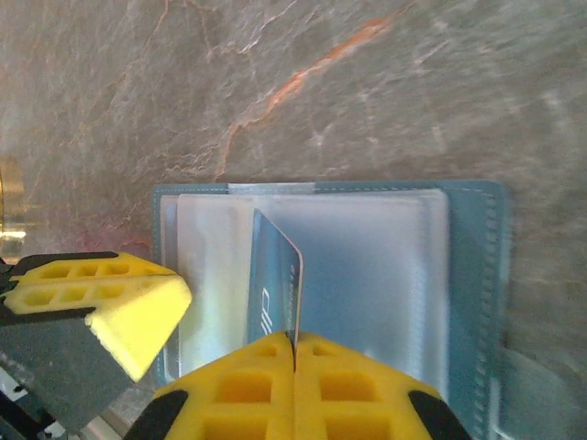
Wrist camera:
I'd like to know how much farther the blue VIP card at pixel column 275, row 275 is than the surface at column 183, row 394 from where the camera is. A rough figure will do.
0.06 m
Any idea how far the grey marbled table at pixel column 367, row 92 is from the open card holder at pixel column 471, row 275? A rough figure will do.
0.06 m
depth of the grey marbled table at pixel column 367, row 92
A rough figure will do.
0.11 m
depth from camera for the open card holder at pixel column 471, row 275
A rough figure will do.
0.09 m
What is the depth separation between the surface at column 471, row 206 and the surface at column 31, row 30, the farther of the two? A rough figure will do.
0.25 m
